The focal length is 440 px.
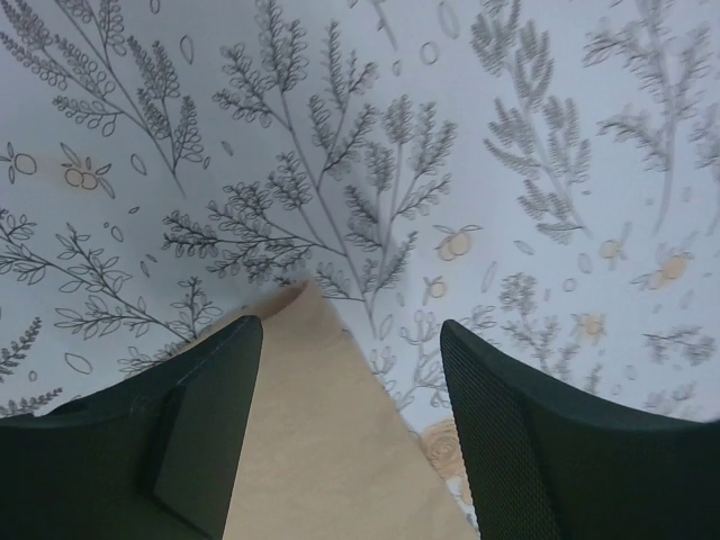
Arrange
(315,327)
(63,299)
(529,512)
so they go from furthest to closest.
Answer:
(315,327), (63,299), (529,512)

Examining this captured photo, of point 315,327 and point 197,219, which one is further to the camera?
point 315,327

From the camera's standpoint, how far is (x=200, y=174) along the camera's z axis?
0.14m

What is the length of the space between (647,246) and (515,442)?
16.2 cm

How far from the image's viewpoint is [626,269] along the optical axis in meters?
0.20

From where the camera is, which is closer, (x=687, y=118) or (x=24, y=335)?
(x=24, y=335)

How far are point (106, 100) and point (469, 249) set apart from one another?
13.3cm

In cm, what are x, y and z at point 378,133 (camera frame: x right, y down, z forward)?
(0.9, -4.7, 14.8)

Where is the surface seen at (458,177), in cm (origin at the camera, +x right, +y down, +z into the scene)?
(3.9, -3.5, 16.1)

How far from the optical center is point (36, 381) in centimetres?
15.2

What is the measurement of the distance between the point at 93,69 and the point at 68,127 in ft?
0.06

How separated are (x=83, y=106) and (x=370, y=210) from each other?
0.09 m

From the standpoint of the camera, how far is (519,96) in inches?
6.09

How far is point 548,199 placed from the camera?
6.85 inches

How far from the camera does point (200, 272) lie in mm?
151

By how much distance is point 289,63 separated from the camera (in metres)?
0.13

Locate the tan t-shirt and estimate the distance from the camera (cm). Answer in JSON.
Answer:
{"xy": [305, 440], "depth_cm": 19.0}

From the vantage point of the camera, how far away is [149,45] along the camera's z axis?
0.403 ft
